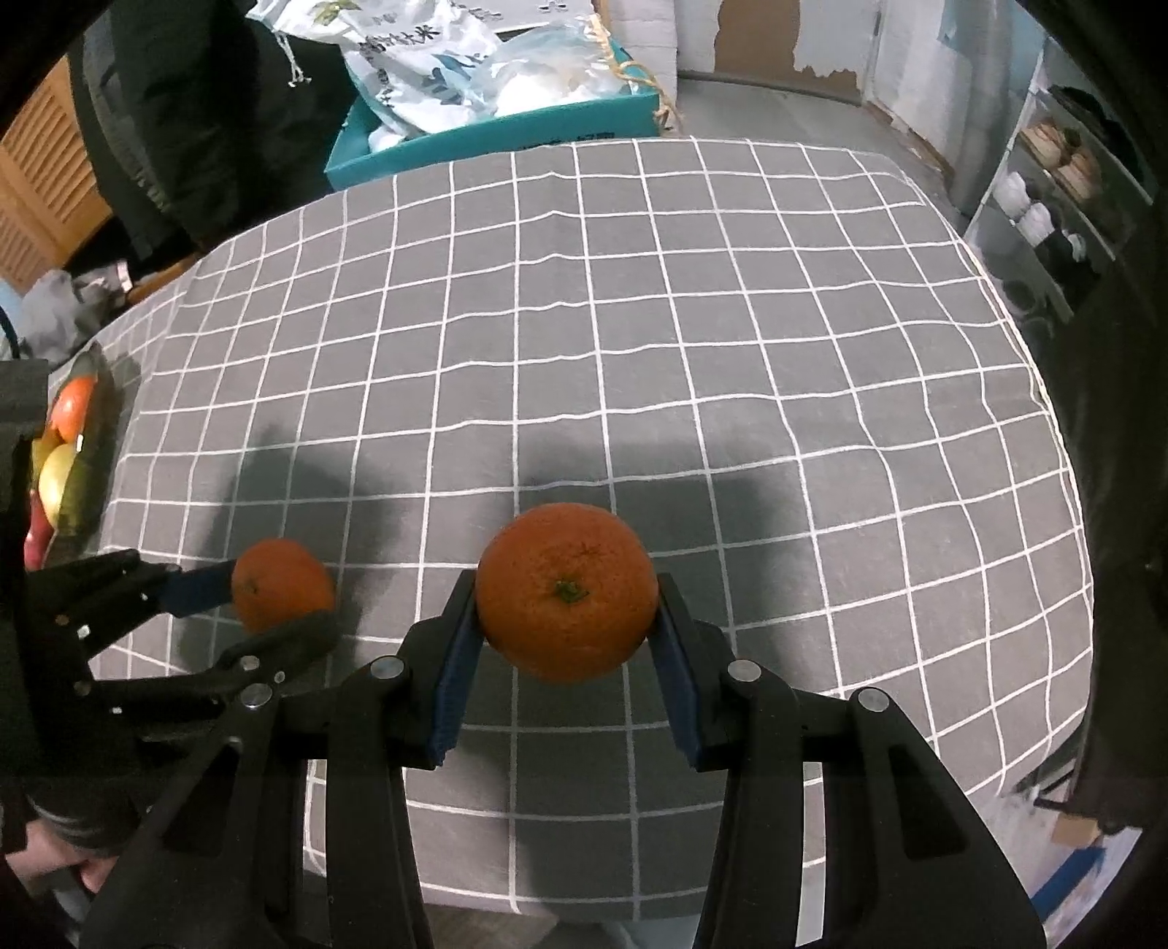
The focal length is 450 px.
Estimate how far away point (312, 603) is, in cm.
14.7
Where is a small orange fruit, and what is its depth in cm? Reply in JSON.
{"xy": [566, 585], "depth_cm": 9.0}
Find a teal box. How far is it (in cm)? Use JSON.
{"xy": [626, 117], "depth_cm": 33.7}
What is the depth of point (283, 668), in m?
0.120
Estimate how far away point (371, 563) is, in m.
0.180
